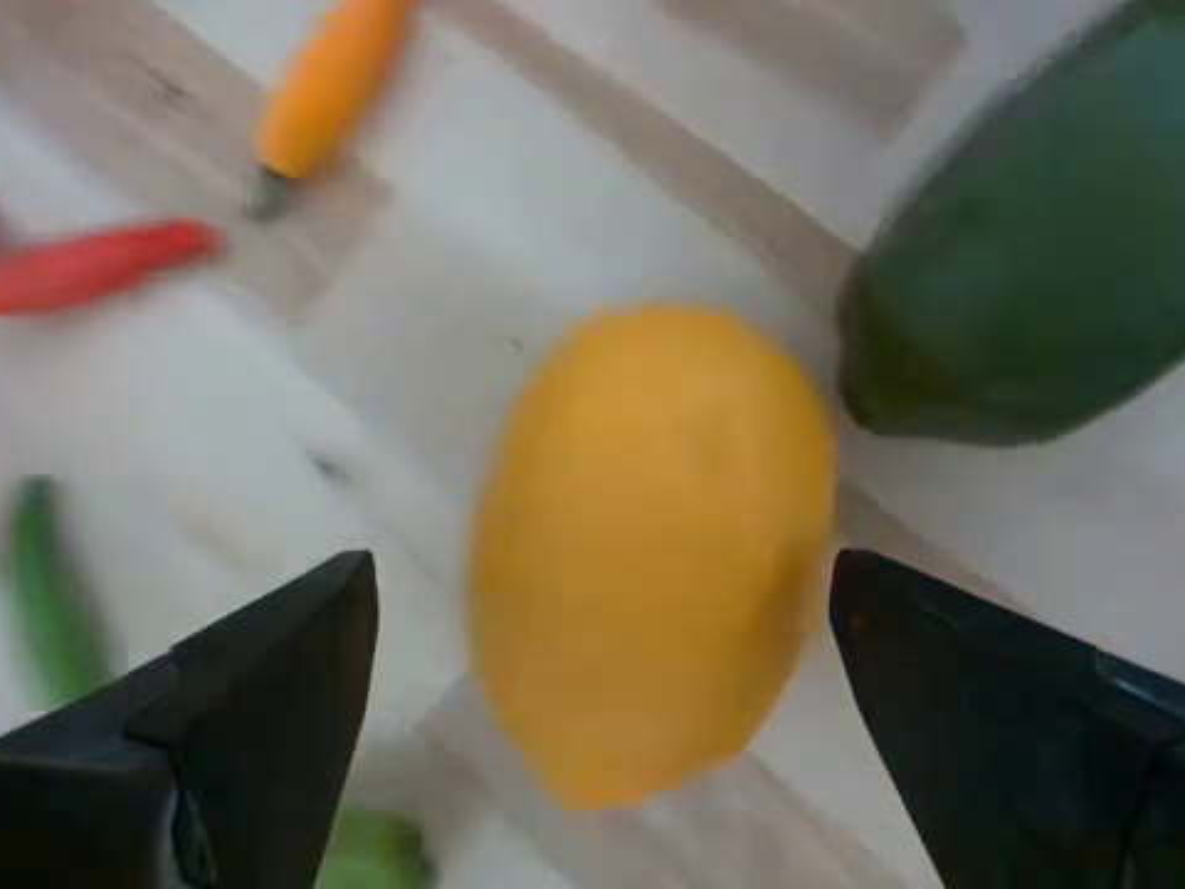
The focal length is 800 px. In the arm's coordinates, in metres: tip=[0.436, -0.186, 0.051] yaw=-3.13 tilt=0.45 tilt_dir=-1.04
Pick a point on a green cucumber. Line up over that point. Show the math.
Green cucumber: pixel (1092, 235)
Where the gripper would land: (612, 585)
Offset right in the image ~ 0.065 m
Offset up in the image ~ 0.047 m
Image right, in the arm's axes = (cos(yaw), sin(yaw)) = (cos(-3.13), sin(-3.13)) = (-1.000, -0.012)
Image up, in the arm's axes = (-sin(yaw), cos(yaw)) = (0.012, -1.000)
Move = offset right * image right + offset up * image up = 0.065 * (-1.000, -0.012) + 0.047 * (0.012, -1.000) = (-0.064, -0.048) m
Goal = tip + move = (0.436, -0.186) + (-0.064, -0.048) = (0.372, -0.234) m
Distance to move = sqrt((-0.064)**2 + (-0.048)**2) = 0.080 m
Lined up already (within 0.02 m)? 0.080 >= 0.02, so no
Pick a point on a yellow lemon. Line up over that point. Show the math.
Yellow lemon: pixel (652, 549)
Where the gripper would land: (612, 585)
Offset right in the image ~ 0.006 m
Offset up in the image ~ 0.006 m
Image right, in the arm's axes = (cos(yaw), sin(yaw)) = (cos(-3.13), sin(-3.13)) = (-1.000, -0.012)
Image up, in the arm's axes = (-sin(yaw), cos(yaw)) = (0.012, -1.000)
Move = offset right * image right + offset up * image up = 0.006 * (-1.000, -0.012) + 0.006 * (0.012, -1.000) = (-0.006, -0.006) m
Goal = tip + move = (0.436, -0.186) + (-0.006, -0.006) = (0.430, -0.192) m
Distance to move = sqrt((-0.006)**2 + (-0.006)**2) = 0.008 m
Lined up already (within 0.02 m)? 0.008 < 0.02, so yes
